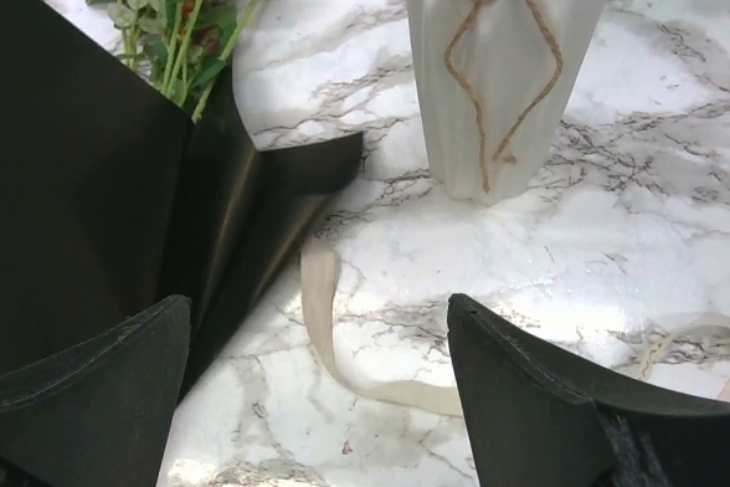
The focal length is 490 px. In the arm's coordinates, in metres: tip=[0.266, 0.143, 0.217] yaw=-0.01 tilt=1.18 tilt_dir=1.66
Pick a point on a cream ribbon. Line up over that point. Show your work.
Cream ribbon: at (320, 265)
Spot straight below the gripper: (397, 353)
Offset right in the picture ≈ -0.055 m
Offset up in the picture ≈ 0.066 m
Picture right, in the arm's axes = (cos(yaw), sin(yaw)) = (cos(-0.01), sin(-0.01)) = (1.000, -0.010)
Picture up, in the arm's axes = (-sin(yaw), cos(yaw)) = (0.010, 1.000)
Move = offset right × picture right + offset up × picture up = -0.055 × (1.000, -0.010) + 0.066 × (0.010, 1.000) = (-0.054, 0.067) m
Target = tip + move = (0.266, 0.143) + (-0.054, 0.067) = (0.212, 0.210) m
Distance to move = √((-0.054)² + 0.067²) = 0.086 m
Lined up to begin with (within 0.02 m)? 0.086 ≥ 0.02, so no
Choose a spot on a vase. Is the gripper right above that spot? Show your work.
Vase: at (504, 15)
Spot straight below the gripper: (397, 353)
Offset right in the picture ≈ 0.066 m
Offset up in the picture ≈ 0.100 m
Picture right, in the arm's axes = (cos(yaw), sin(yaw)) = (cos(-0.01), sin(-0.01)) = (1.000, -0.010)
Picture up, in the arm's axes = (-sin(yaw), cos(yaw)) = (0.010, 1.000)
Move = offset right × picture right + offset up × picture up = 0.066 × (1.000, -0.010) + 0.100 × (0.010, 1.000) = (0.067, 0.099) m
Target = tip + move = (0.266, 0.143) + (0.067, 0.099) = (0.333, 0.242) m
Distance to move = √(0.067² + 0.099²) = 0.120 m
Lined up (within 0.02 m)? 0.120 ≥ 0.02, so no
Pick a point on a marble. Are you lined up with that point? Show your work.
Marble: at (607, 257)
Spot straight below the gripper: (397, 353)
Offset right in the picture ≈ 0.143 m
Offset up in the picture ≈ 0.059 m
Picture right, in the arm's axes = (cos(yaw), sin(yaw)) = (cos(-0.01), sin(-0.01)) = (1.000, -0.010)
Picture up, in the arm's axes = (-sin(yaw), cos(yaw)) = (0.010, 1.000)
Move = offset right × picture right + offset up × picture up = 0.143 × (1.000, -0.010) + 0.059 × (0.010, 1.000) = (0.144, 0.058) m
Target = tip + move = (0.266, 0.143) + (0.144, 0.058) = (0.410, 0.201) m
Distance to move = √(0.144² + 0.058²) = 0.155 m
Lined up (within 0.02 m)? 0.155 ≥ 0.02, so no
